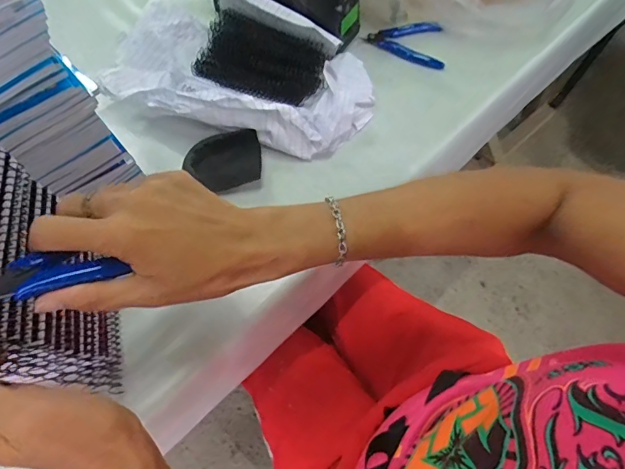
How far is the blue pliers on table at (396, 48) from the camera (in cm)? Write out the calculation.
Edges: (363, 39), (445, 65)
True size ≈ 12.3 cm
Size in the image = √((445 - 363)² + (65 - 39)²) = 86 px
Focal length ≈ 420 px
Depth = focal length · true size / size in the image = 420 · 12.3 / 86 = 60.1 cm
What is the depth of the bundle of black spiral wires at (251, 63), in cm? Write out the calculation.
Edges: (207, 39), (320, 85)
True size ≈ 16.1 cm
Size in the image = √((320 - 207)² + (85 - 39)²) = 122 px
Depth = focal length · true size / size in the image = 420 · 16.1 / 122 = 55.4 cm
